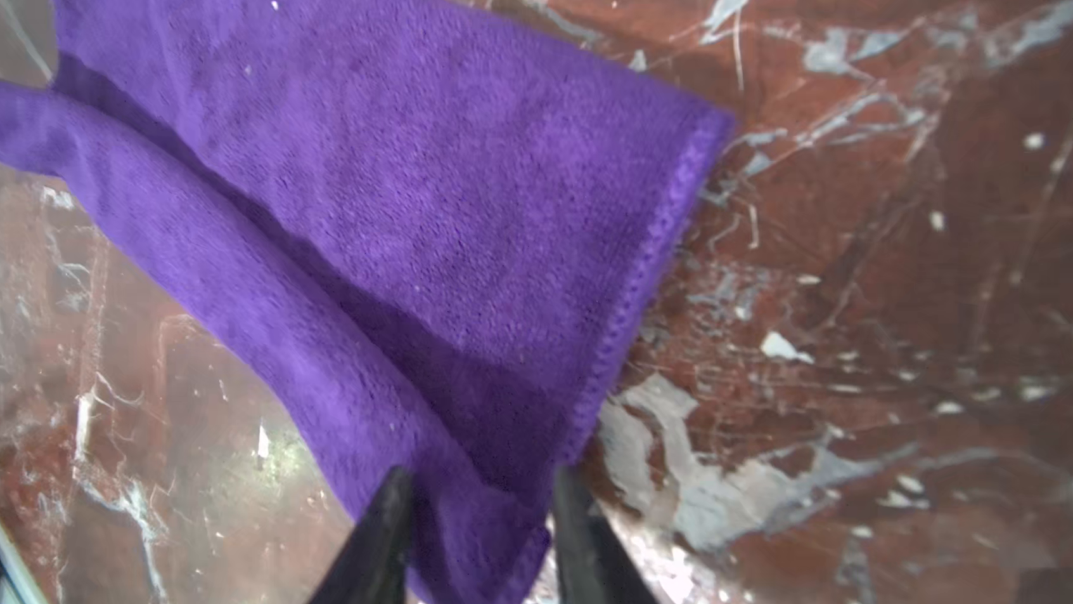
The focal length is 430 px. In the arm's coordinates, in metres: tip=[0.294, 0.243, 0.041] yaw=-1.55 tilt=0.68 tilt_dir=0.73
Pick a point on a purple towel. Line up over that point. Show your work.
Purple towel: pixel (400, 188)
Spot straight below the gripper: (509, 445)
Error right in the image ≈ -0.031 m
Error up in the image ≈ 0.066 m
Image right, in the arm's axes = (cos(yaw), sin(yaw)) = (cos(-1.55), sin(-1.55)) = (0.021, -1.000)
Image up, in the arm's axes = (-sin(yaw), cos(yaw)) = (1.000, 0.021)
Move = error right · image right + error up · image up = -0.031 · (0.021, -1.000) + 0.066 · (1.000, 0.021) = (0.065, 0.032) m
Target = tip + move = (0.294, 0.243) + (0.065, 0.032) = (0.359, 0.275) m
Distance to move = √(0.065² + 0.032²) = 0.072 m
Lined up before moving (within 0.02 m)? 0.072 ≥ 0.02, so no
